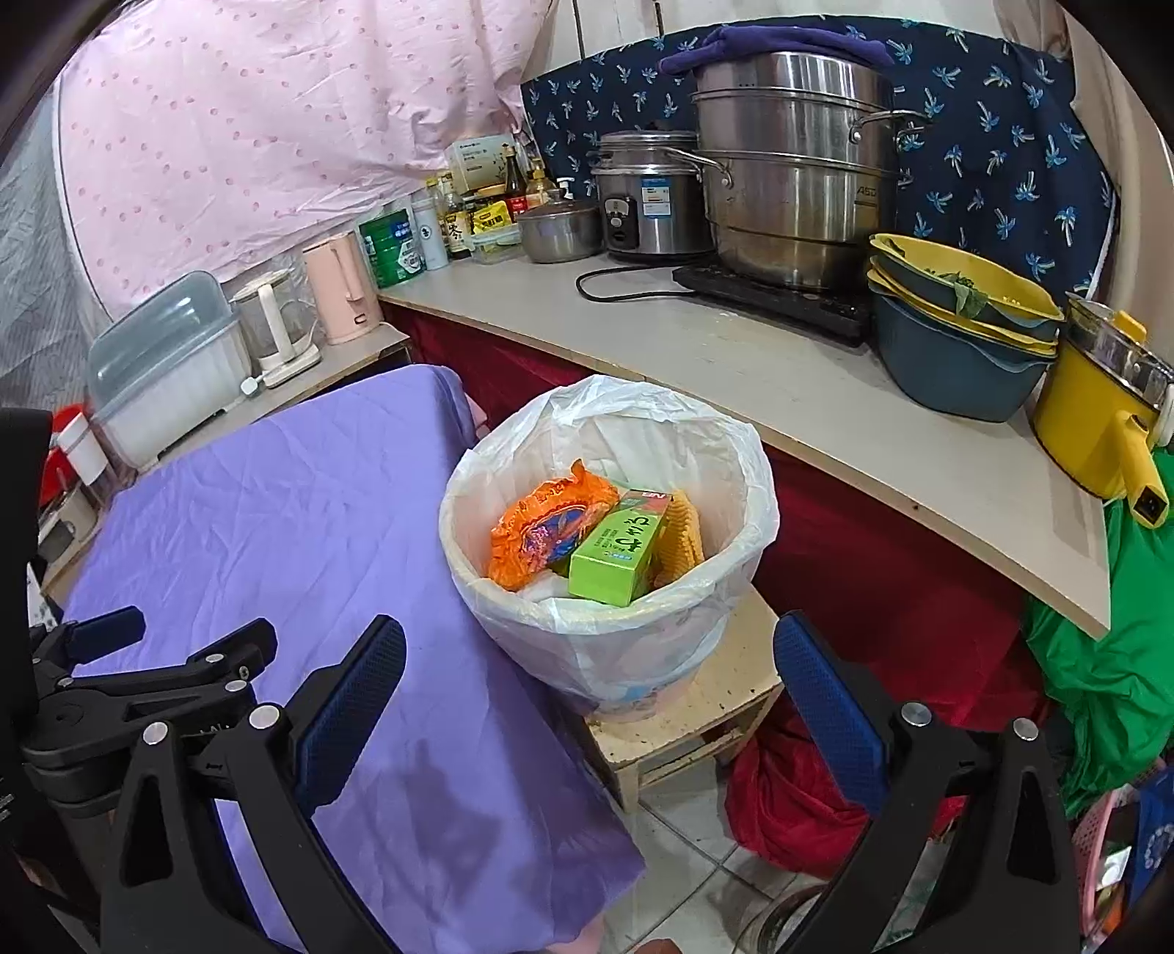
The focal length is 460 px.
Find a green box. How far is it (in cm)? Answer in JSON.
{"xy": [613, 561], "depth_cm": 26.6}
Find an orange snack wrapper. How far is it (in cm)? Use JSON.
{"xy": [552, 518], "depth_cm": 39.9}
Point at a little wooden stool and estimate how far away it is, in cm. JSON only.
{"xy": [735, 687], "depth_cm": 46.2}
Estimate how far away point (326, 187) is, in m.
0.791
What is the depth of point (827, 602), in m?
0.512
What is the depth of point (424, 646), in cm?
28.8
